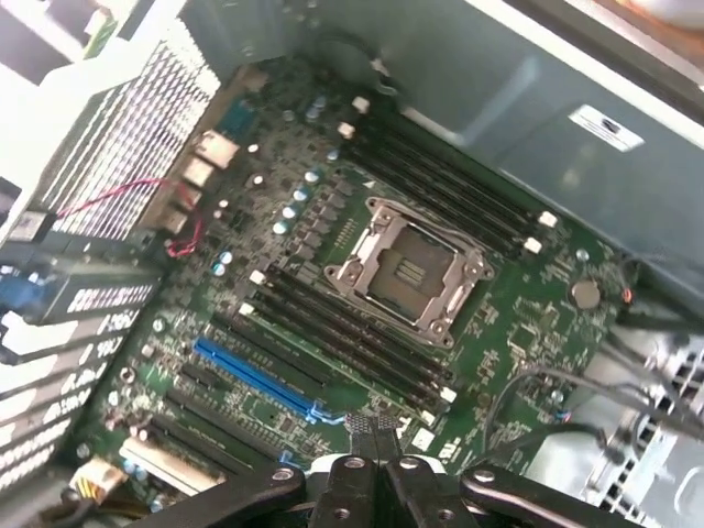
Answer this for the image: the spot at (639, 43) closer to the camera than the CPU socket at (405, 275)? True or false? True
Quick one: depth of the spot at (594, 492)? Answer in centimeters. 31.9 cm
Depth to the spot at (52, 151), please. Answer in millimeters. 153 mm
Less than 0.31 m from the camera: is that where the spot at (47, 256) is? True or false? True
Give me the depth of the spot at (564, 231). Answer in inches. 12.3 in
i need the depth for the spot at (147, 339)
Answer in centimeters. 30.3 cm
